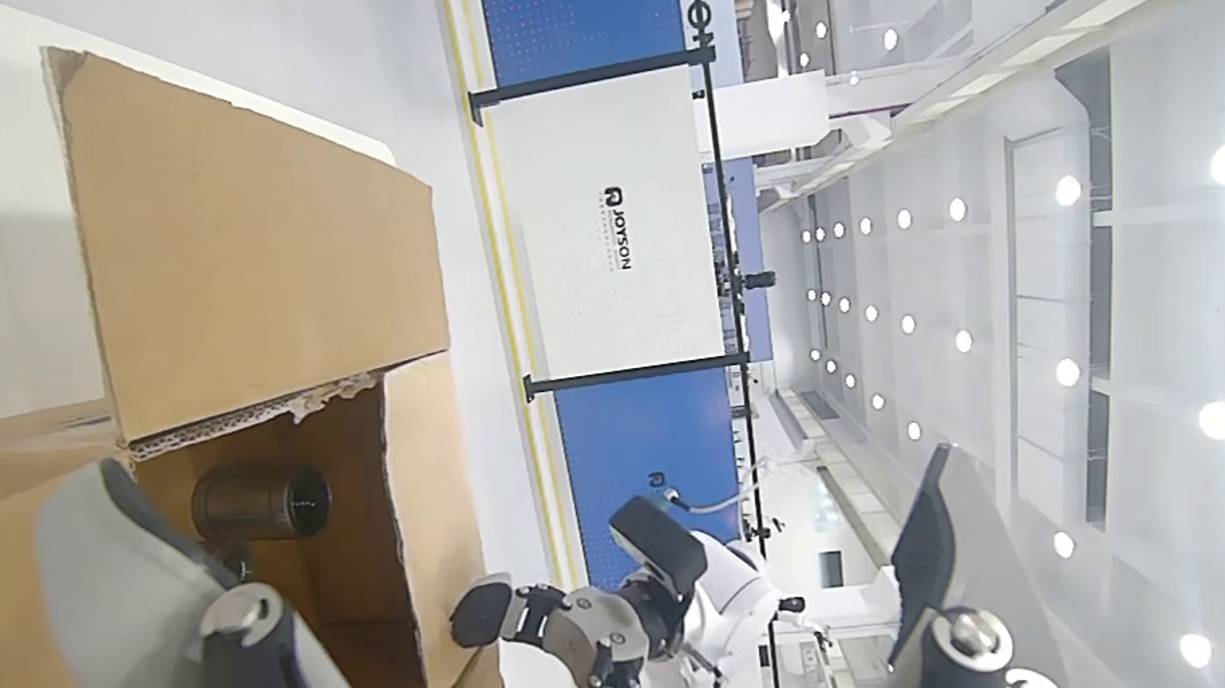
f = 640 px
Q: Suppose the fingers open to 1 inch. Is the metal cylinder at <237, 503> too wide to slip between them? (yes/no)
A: yes
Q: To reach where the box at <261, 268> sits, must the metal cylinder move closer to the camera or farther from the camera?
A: closer
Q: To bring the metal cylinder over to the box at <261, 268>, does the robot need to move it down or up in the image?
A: up
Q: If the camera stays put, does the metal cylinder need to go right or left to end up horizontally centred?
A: right
